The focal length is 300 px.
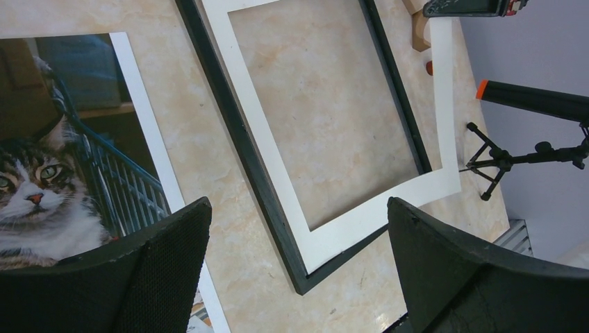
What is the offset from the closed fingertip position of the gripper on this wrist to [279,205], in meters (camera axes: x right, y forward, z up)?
(-0.026, 0.251, -0.033)

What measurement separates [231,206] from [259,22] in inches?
10.03

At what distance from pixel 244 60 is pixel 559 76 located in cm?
67.3

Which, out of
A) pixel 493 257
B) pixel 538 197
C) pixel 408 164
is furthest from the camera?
pixel 538 197

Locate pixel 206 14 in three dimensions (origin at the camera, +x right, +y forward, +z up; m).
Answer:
(-0.117, 0.375, 0.192)

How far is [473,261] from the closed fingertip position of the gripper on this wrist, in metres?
0.09

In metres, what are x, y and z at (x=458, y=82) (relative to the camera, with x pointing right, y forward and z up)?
(0.357, 0.667, 0.188)

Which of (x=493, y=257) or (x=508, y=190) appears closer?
(x=493, y=257)

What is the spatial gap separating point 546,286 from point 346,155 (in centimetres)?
42.2

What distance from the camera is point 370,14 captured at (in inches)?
20.73

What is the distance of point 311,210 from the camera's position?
0.43m

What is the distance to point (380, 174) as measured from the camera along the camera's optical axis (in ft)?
1.66

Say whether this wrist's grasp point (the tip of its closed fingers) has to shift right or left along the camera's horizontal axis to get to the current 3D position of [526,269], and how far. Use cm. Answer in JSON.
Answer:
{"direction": "right", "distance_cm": 4.8}

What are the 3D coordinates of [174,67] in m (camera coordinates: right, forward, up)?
(-0.146, 0.349, 0.116)

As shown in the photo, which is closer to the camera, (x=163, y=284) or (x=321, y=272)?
(x=163, y=284)

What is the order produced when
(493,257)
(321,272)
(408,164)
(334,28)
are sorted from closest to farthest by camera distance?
(493,257), (321,272), (334,28), (408,164)

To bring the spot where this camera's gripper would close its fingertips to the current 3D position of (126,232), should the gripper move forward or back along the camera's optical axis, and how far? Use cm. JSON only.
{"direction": "forward", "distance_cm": 15.6}

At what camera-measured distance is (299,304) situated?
0.40 metres

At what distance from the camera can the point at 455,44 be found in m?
0.68

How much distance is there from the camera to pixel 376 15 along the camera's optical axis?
52.6 centimetres

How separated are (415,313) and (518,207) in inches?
32.75

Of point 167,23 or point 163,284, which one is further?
point 167,23

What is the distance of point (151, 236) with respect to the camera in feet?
0.31

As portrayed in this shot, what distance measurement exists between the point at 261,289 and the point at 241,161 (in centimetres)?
16.3

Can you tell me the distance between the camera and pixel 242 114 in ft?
1.27

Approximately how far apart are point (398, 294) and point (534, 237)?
49.8 centimetres

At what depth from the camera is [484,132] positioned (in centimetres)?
70.7
